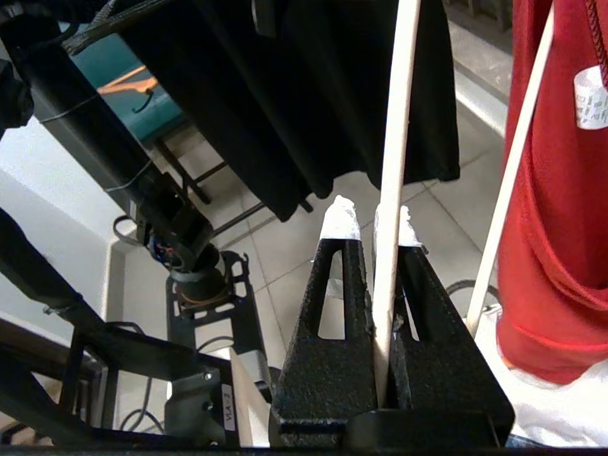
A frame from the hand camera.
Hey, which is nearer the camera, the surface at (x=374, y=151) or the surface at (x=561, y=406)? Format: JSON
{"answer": "surface at (x=561, y=406)"}
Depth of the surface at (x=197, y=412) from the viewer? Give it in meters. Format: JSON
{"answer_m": 0.340}
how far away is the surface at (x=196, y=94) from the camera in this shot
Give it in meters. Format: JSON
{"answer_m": 0.599}
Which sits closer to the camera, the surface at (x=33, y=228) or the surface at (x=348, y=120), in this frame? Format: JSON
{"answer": "surface at (x=348, y=120)"}
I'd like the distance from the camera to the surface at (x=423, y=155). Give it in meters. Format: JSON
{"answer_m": 0.619}
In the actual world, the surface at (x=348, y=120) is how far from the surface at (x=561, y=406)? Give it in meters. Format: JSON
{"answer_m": 0.468}
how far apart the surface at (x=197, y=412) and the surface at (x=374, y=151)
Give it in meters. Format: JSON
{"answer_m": 0.449}
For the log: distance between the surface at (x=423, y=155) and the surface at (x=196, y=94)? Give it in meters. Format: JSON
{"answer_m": 0.347}
